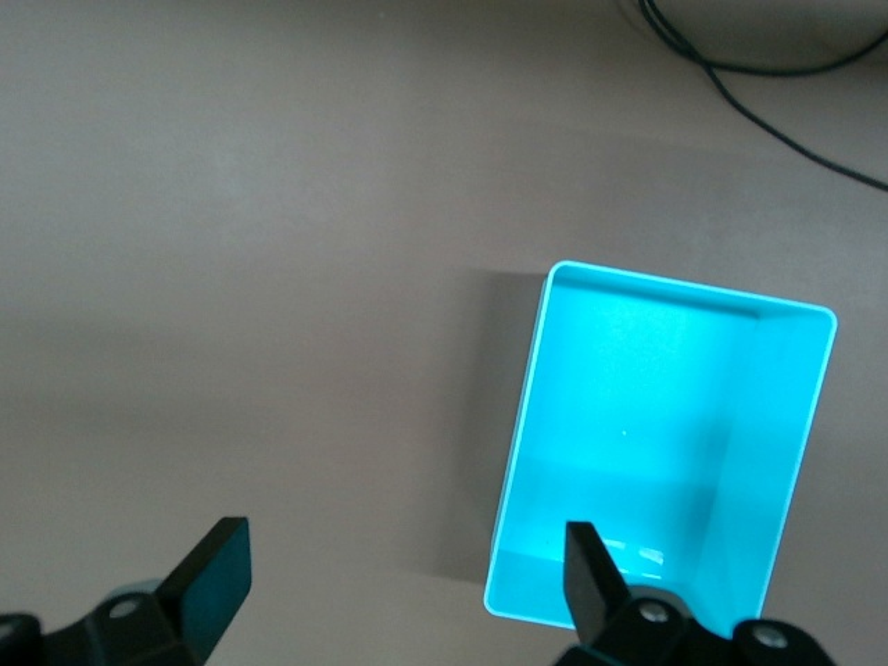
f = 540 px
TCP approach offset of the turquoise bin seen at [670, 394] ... 36.8 centimeters.
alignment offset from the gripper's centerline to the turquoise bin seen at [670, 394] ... 23.8 centimeters right, 4.3 centimeters down.
